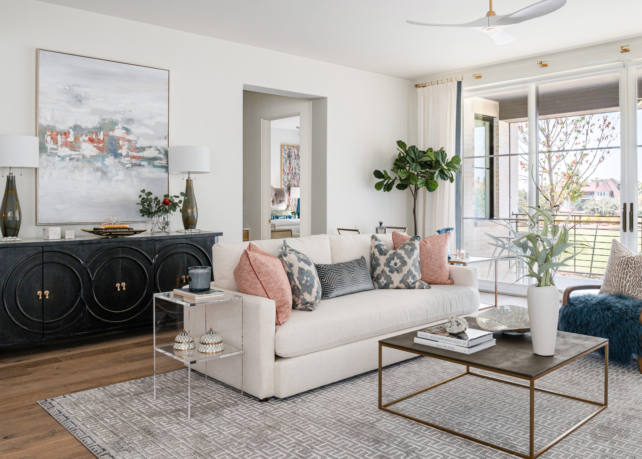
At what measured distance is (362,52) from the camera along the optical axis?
5870 mm

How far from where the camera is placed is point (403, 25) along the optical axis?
490 centimetres

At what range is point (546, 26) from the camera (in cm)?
500

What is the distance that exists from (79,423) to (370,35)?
4.30 m

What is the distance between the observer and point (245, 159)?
24.6 feet

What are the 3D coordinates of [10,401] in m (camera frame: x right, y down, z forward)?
(-1.77, 0.98, 2.94)

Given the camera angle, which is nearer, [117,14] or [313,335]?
[313,335]

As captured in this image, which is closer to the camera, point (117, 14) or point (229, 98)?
point (117, 14)

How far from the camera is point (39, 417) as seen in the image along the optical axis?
2.71 metres

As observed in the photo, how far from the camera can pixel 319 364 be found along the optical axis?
9.96 feet

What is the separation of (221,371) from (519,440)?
1719 millimetres

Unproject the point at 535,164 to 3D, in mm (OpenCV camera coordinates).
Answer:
(2585, -786, 6232)

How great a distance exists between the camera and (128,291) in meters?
4.24

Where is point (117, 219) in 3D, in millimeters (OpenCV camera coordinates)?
(-1768, -89, 4456)

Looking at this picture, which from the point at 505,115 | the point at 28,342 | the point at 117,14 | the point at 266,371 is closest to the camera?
the point at 266,371

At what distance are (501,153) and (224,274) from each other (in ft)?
14.9

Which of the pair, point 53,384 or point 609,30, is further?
point 609,30

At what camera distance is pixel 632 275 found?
3.85 metres

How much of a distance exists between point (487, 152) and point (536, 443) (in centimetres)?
488

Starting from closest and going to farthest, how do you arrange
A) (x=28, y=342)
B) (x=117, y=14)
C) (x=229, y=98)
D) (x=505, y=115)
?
(x=28, y=342) < (x=117, y=14) < (x=229, y=98) < (x=505, y=115)

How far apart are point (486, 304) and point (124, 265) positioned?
154 inches

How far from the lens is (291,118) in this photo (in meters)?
8.92

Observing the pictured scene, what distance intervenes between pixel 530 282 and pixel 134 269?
4.64 metres
